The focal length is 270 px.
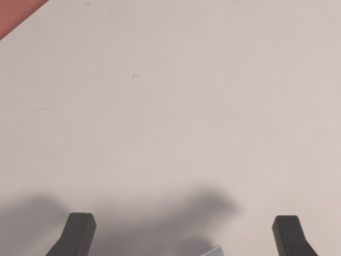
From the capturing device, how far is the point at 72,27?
15.3 centimetres

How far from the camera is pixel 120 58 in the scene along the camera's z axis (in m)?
0.15

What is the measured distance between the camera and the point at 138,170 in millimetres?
138

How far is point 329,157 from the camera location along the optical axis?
14.1 centimetres

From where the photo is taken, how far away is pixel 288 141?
142mm

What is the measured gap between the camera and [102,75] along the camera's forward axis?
0.15m
